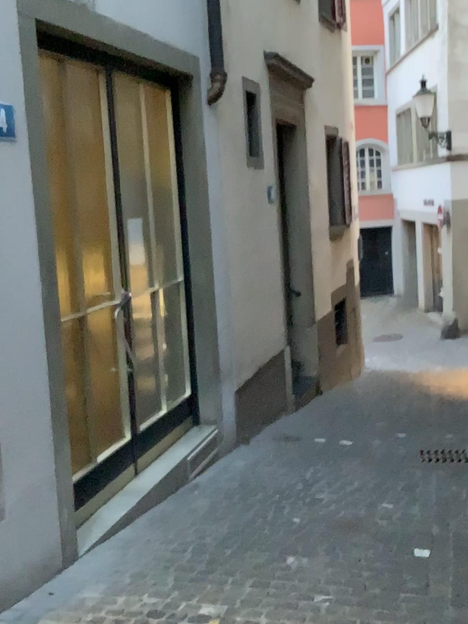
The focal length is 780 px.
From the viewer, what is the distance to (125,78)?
4.73 meters

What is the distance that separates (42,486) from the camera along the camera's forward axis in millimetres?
3586

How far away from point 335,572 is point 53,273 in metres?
1.97

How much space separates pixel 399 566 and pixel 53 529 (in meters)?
1.61

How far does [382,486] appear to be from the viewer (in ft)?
16.2

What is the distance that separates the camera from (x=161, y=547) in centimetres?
395

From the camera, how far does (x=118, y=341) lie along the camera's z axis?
4.70 m

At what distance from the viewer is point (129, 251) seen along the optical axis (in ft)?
15.7

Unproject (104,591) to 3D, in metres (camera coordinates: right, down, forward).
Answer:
(-0.55, 1.19, 3.47)

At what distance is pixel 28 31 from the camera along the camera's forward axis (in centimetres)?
351

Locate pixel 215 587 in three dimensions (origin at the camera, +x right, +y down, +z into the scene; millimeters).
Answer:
(-75, 1186, 3476)

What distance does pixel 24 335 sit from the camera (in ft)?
11.3

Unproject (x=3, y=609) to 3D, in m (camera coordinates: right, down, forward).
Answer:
(-0.93, 1.20, 3.31)

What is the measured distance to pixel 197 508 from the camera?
4573 millimetres
